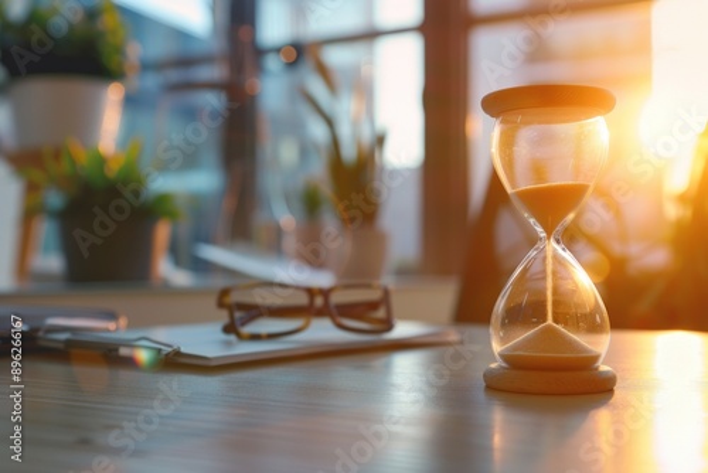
> What is the direct line distance between the eyeglasses located at (302, 308) and the clipboard located at (247, 350)?
1. 8 centimetres 2. 16 centimetres 3. 4 centimetres 4. 35 centimetres
2
> depth of the hourglass located at (550, 275)
1. 80 centimetres 2. 42 centimetres 3. 155 centimetres 4. 300 centimetres
1
> In the real world which is larger: the wooden top cap of hourglass located at (548, 98) or the metal clip of clipboard located at (106, 343)?
1. the wooden top cap of hourglass 2. the metal clip of clipboard
2
> Which object is bigger overall: the eyeglasses or the clipboard located at (247, 350)?
1. the eyeglasses 2. the clipboard
2
> Before I go further, how long is the hourglass located at (550, 275)?
1. 20 centimetres 2. 37 centimetres
1
